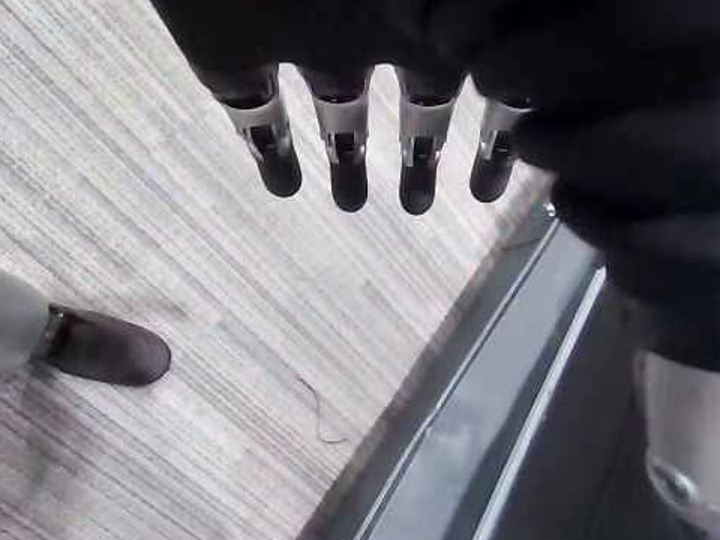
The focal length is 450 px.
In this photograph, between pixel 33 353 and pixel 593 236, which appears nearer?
pixel 593 236

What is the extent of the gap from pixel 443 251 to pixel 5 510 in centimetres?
64.2

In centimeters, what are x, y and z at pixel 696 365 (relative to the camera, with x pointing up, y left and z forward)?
(-1.4, -5.1, 6.5)

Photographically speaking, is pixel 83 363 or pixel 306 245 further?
pixel 306 245

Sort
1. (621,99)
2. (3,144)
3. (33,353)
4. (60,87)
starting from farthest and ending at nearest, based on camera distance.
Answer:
(60,87)
(3,144)
(33,353)
(621,99)

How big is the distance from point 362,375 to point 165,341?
0.263m

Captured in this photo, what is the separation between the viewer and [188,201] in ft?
1.948

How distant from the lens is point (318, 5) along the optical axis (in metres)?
0.077

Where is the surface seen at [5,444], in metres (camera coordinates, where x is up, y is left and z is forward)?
(-0.170, 0.340, 0.460)

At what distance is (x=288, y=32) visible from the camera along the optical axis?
0.085m

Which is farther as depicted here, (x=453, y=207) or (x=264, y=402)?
(x=453, y=207)

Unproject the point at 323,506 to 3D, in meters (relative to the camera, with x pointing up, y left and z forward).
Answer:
(-0.312, 0.048, 0.588)

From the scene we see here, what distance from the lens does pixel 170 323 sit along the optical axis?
554mm

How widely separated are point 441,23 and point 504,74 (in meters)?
0.011

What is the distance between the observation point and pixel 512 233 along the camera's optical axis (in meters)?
0.874

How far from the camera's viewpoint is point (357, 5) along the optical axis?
0.074 m

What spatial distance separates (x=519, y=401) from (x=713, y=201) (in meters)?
0.605

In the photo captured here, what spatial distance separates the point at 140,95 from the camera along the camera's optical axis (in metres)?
0.591

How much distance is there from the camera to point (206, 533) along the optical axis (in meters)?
0.518

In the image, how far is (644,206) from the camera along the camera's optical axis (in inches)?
2.34

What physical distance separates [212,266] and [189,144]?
153 mm

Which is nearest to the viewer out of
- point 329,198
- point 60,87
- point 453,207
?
point 60,87

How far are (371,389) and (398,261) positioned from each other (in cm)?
20.6
